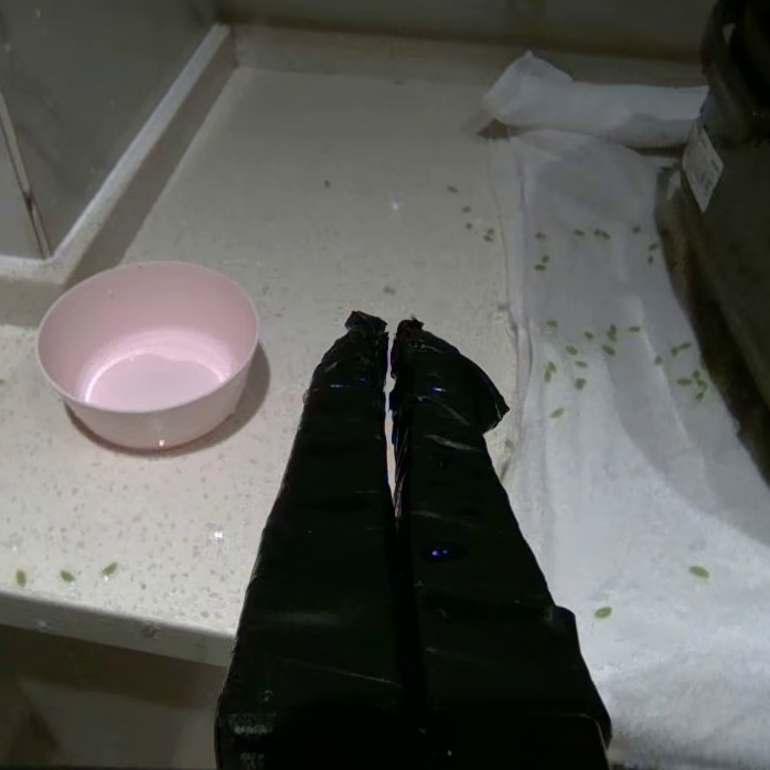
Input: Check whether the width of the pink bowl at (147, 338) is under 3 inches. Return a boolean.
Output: false
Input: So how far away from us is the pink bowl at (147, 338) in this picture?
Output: Close to 43.9 centimetres.
